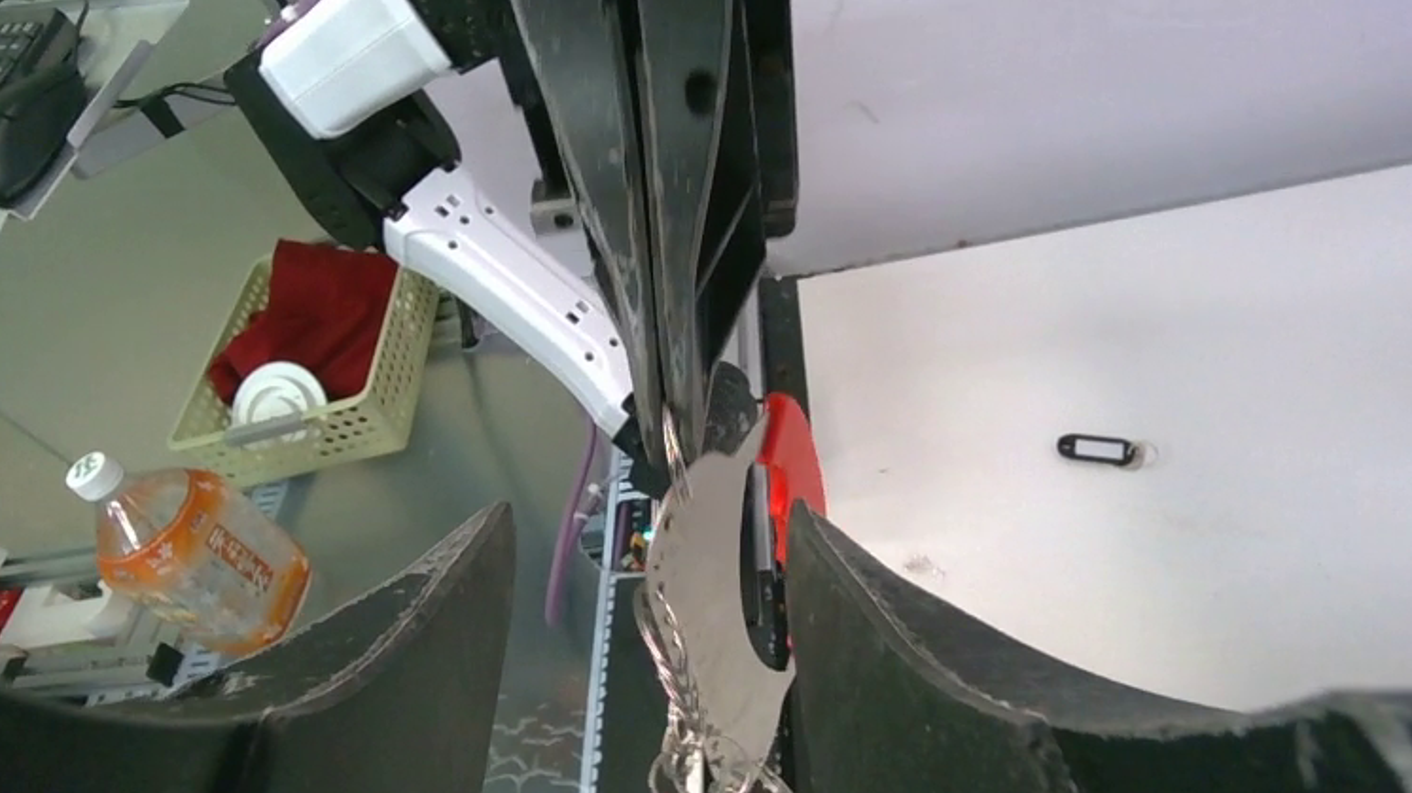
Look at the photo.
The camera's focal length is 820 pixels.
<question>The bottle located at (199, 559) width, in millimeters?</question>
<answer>About 102 mm.</answer>
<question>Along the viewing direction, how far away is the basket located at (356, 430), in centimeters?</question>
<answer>About 74.0 cm.</answer>
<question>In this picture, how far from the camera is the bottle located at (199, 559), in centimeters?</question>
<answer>Roughly 58.1 cm.</answer>
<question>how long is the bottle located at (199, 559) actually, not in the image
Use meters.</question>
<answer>0.197 m, roughly.</answer>
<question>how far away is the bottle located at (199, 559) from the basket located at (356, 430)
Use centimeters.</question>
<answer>My estimate is 19.3 cm.</answer>
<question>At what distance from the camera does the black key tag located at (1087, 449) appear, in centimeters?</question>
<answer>It's roughly 56.5 cm from the lens.</answer>
